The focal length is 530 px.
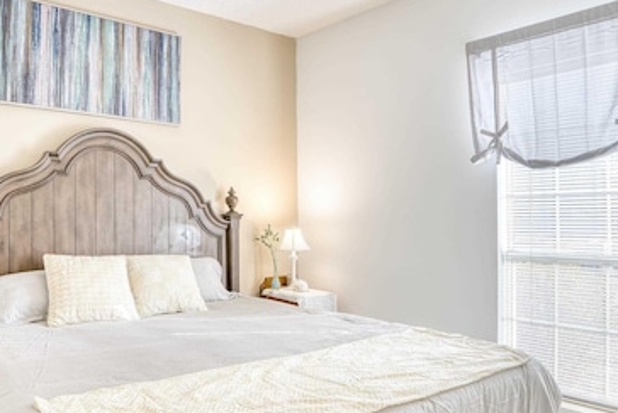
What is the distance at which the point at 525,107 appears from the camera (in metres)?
3.23

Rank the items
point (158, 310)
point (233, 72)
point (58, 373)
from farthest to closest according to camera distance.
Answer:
point (233, 72) → point (158, 310) → point (58, 373)

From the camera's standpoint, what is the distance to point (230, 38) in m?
4.10

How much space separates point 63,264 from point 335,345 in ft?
5.02

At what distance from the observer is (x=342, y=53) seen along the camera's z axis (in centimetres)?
423

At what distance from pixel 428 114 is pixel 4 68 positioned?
2.68 m

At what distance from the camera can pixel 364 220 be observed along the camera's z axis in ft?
13.3

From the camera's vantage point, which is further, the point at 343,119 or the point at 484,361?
the point at 343,119

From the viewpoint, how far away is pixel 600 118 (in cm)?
297

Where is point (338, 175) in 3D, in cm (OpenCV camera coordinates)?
(21, -24, 424)

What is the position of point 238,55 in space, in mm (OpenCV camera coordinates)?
(-568, -1185, 4162)

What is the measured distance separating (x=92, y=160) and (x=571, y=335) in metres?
2.95

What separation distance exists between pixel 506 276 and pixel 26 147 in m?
3.00

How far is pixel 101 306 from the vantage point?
8.72ft

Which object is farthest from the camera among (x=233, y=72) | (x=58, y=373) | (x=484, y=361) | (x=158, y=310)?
(x=233, y=72)

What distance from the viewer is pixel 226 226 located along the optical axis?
392 cm

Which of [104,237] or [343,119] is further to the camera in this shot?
[343,119]

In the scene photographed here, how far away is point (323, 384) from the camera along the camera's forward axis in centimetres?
174

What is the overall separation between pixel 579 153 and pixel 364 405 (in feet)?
6.81

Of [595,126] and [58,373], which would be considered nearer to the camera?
[58,373]

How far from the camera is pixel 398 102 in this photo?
12.6 ft

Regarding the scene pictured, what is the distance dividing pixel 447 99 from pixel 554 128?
71cm

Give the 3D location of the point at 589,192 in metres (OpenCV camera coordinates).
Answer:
(1.46, -0.07, 3.10)
